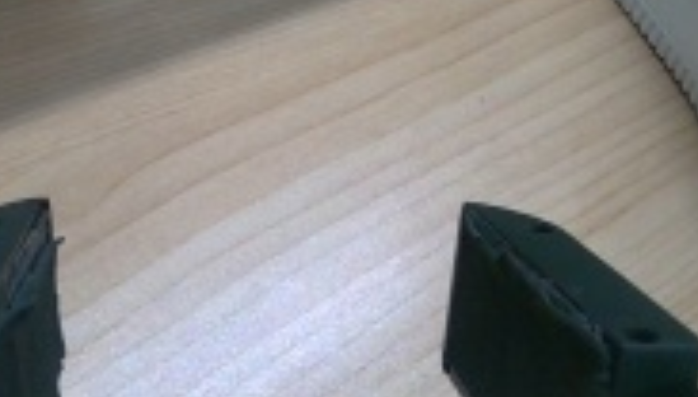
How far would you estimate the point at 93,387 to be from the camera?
0.528 feet

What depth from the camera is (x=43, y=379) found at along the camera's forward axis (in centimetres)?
9.3

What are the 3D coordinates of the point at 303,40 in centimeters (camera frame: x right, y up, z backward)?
(-1.4, 4.5, -24.3)

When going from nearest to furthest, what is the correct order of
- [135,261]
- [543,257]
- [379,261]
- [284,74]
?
[543,257] < [135,261] < [379,261] < [284,74]

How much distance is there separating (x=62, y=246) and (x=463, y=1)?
155mm

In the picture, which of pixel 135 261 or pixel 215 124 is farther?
pixel 215 124

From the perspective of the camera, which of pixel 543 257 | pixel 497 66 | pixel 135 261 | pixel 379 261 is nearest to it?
pixel 543 257

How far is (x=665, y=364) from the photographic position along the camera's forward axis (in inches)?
3.21

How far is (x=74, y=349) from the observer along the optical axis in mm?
164

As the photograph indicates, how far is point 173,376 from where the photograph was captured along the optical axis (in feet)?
0.55

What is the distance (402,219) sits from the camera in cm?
21.4

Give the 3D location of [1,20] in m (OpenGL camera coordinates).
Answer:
(-0.092, 0.048, -0.213)

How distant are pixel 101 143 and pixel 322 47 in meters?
0.07

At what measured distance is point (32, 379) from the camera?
8.8 centimetres

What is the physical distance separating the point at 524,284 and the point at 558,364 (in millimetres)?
10

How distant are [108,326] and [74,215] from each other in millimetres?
30

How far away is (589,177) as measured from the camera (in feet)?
0.80

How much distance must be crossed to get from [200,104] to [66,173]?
4.2cm

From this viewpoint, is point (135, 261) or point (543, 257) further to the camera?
point (135, 261)

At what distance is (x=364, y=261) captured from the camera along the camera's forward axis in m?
0.20

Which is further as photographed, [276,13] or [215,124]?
[276,13]

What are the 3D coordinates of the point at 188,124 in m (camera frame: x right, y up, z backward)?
(-0.041, 0.019, -0.211)

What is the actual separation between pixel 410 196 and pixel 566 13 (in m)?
0.10
